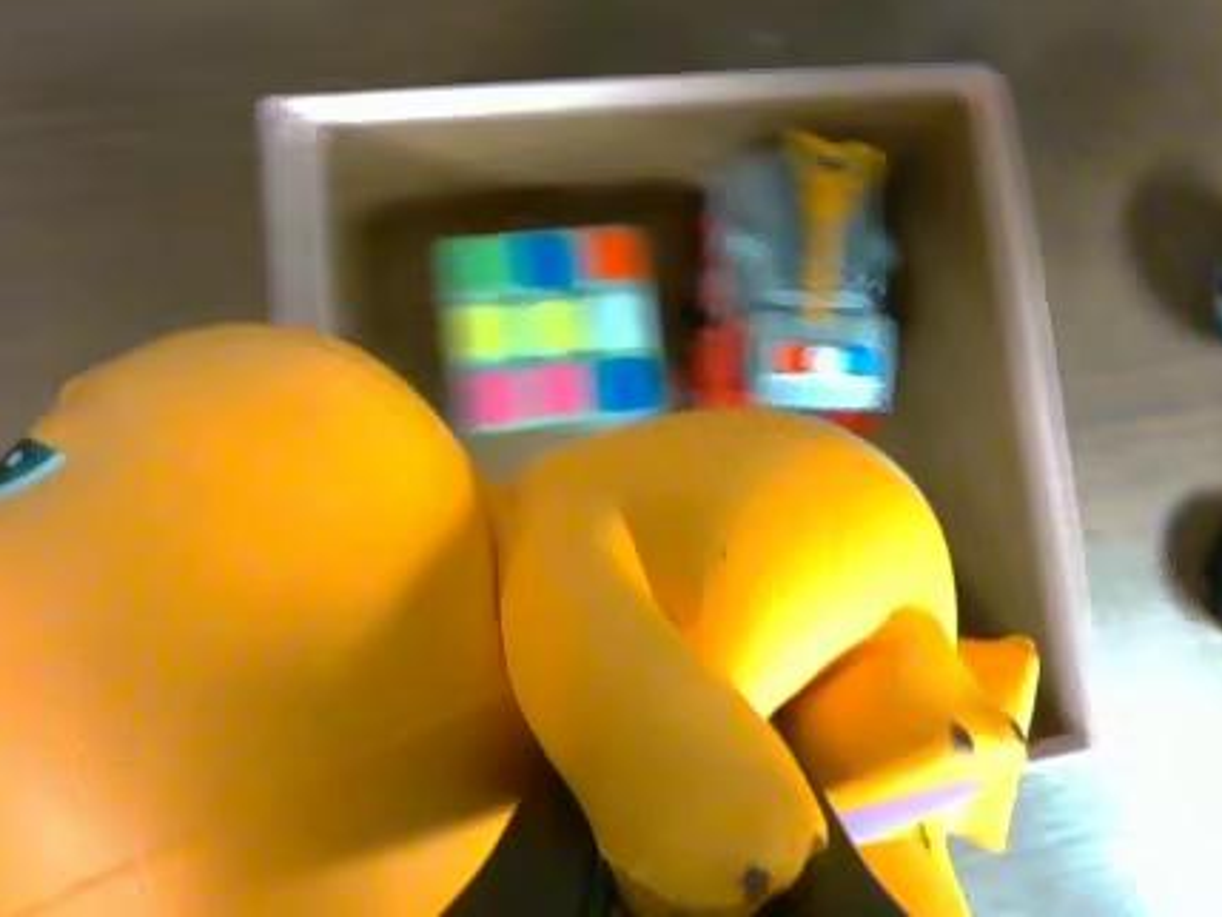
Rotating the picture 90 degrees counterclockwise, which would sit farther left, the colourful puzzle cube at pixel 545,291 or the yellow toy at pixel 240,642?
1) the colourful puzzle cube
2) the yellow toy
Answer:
1
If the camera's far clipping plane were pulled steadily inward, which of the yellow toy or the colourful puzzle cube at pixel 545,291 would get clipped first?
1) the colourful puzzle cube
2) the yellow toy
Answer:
1
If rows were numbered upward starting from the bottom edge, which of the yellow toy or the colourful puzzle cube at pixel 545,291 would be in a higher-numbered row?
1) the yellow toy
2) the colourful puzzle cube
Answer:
2
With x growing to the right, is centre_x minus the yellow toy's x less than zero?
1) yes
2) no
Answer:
2
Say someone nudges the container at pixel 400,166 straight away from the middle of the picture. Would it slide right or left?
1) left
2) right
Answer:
1
